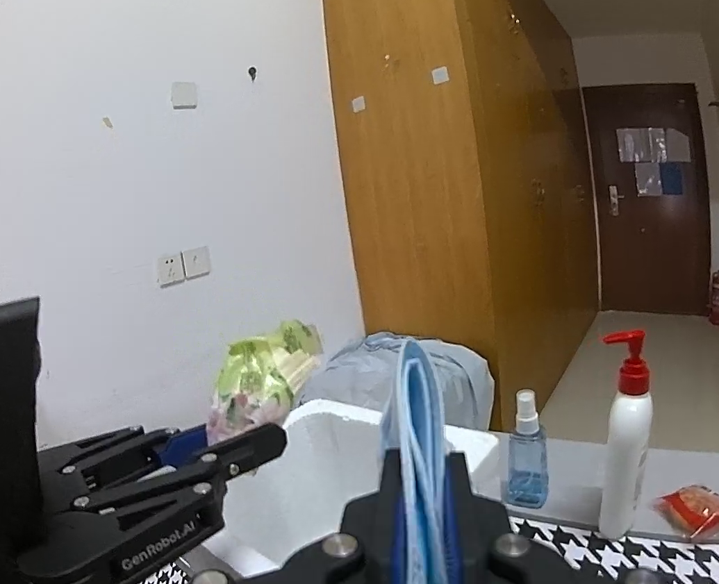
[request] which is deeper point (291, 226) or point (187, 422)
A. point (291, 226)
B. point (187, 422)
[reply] A. point (291, 226)
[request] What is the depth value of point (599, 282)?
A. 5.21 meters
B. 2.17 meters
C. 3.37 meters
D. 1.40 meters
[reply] C. 3.37 meters
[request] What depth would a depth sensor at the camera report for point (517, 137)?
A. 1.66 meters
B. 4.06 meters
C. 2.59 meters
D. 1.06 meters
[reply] A. 1.66 meters
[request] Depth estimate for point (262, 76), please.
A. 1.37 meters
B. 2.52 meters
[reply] A. 1.37 meters
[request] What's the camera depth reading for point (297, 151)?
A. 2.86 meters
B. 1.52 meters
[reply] B. 1.52 meters
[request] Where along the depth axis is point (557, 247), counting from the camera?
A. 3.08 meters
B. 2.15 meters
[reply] B. 2.15 meters
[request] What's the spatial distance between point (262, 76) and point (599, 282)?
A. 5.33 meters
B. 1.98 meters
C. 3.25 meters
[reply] C. 3.25 meters
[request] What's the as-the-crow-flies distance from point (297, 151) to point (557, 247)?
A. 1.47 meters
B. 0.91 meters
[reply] A. 1.47 meters
